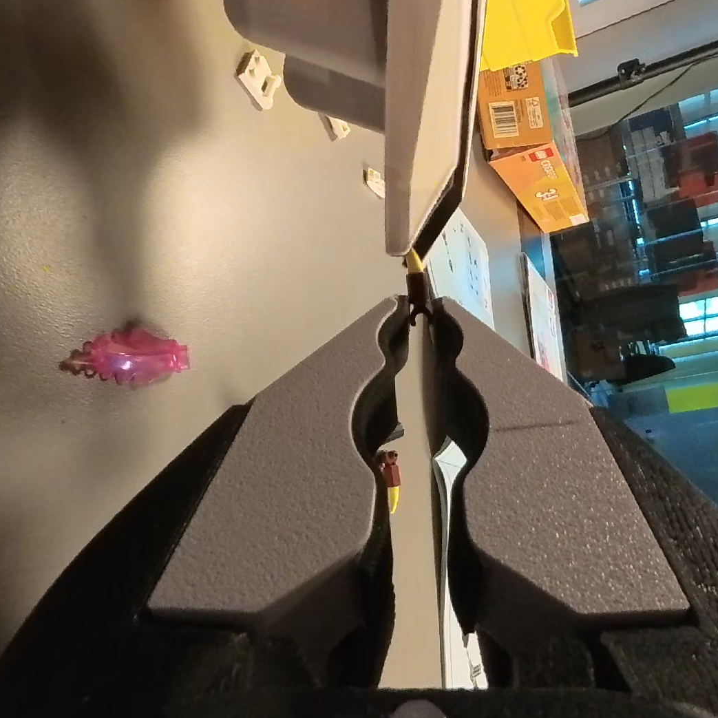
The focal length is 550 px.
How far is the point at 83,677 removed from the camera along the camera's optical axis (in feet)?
0.206

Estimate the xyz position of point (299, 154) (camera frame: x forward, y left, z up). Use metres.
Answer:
(0.225, 0.022, 0.083)

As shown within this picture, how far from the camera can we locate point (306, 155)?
229mm

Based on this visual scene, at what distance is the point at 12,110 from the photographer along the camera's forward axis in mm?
129

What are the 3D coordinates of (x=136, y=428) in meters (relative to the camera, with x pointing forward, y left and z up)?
(0.140, 0.052, -0.016)

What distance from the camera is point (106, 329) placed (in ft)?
0.453

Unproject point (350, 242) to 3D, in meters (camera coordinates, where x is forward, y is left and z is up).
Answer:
(0.247, 0.002, 0.052)

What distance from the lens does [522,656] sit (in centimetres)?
7.1

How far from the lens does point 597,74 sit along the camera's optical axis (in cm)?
311.3

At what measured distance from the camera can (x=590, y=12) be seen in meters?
3.102

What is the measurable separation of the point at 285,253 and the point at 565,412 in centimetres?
13.7

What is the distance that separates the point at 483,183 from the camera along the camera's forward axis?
1.563 ft

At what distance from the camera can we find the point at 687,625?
59 millimetres
